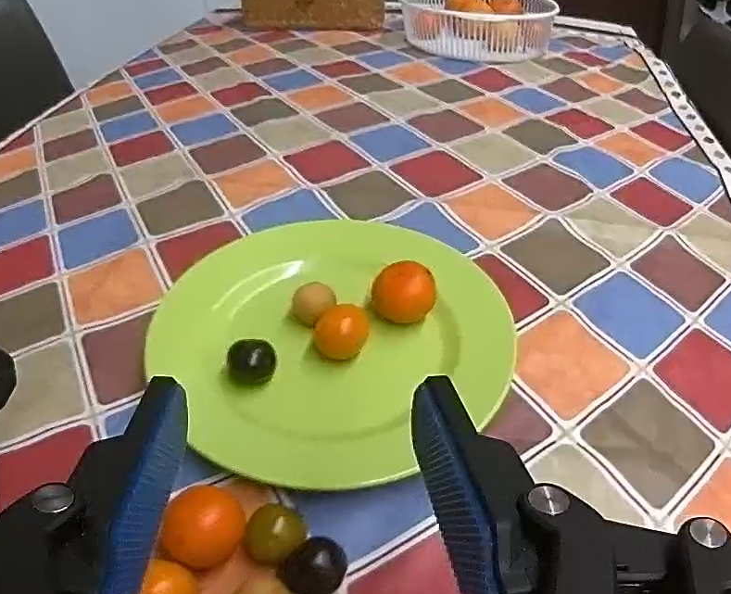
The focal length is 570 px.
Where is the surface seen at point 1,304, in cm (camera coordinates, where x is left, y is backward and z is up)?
(27.6, -37.4, -1.2)

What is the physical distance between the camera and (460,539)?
3.49 inches

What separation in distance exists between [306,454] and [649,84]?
732 mm

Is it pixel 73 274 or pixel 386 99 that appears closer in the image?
pixel 73 274

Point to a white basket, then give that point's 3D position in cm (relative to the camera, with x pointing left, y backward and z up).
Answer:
[479,19], at (-17.4, -74.7, 39.3)

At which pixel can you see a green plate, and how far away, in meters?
(384,432), 0.291 meters

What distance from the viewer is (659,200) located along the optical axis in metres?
0.481

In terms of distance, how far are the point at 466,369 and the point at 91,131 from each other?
1.779 feet

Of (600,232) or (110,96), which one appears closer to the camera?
(600,232)

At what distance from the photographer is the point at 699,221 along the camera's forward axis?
1.499ft

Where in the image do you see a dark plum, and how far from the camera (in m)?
[252,362], 0.310 m

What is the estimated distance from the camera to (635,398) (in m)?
0.315

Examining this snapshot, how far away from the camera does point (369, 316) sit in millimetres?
365

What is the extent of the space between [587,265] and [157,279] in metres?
0.320

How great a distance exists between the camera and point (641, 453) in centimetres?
28.5

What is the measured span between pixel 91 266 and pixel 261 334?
166mm

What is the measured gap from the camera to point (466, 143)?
56.3 cm

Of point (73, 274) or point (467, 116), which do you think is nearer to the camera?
point (73, 274)

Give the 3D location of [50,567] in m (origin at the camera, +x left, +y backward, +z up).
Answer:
(0.041, -0.063, -0.038)

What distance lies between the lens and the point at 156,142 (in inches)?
22.79
